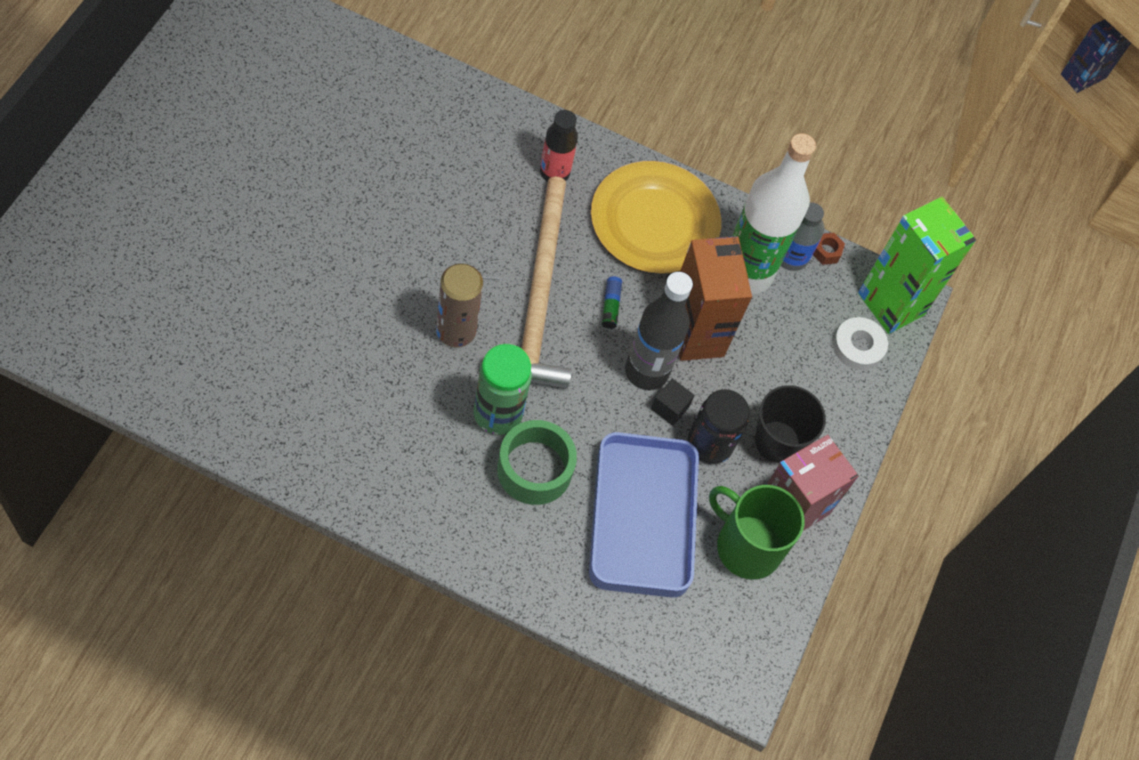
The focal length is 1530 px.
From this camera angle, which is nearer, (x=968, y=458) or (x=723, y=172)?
(x=968, y=458)

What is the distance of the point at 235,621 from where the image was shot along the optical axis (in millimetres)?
2605

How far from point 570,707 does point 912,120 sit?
148.1cm

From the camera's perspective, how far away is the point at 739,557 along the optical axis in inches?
73.24

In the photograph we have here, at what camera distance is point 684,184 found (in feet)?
7.03

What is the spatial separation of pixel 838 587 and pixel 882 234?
77.6 cm

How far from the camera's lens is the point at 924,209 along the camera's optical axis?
1.94 metres

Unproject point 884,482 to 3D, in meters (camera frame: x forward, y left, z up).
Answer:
(2.871, -0.593, -0.193)

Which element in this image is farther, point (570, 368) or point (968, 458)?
point (968, 458)

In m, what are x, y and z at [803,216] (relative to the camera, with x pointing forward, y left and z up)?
(2.021, -0.310, 0.216)

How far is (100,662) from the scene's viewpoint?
2.55 m

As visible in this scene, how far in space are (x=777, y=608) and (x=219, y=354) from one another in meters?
0.78

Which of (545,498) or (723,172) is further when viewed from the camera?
(723,172)

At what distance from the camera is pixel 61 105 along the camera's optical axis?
6.622 ft

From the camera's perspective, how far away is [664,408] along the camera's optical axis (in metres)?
1.97

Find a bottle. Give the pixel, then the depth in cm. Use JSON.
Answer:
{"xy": [774, 214], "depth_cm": 191.8}

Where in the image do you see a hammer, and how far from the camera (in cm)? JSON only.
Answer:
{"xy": [543, 289], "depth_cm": 202.4}

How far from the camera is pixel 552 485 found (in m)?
1.88

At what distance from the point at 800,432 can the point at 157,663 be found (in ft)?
3.98
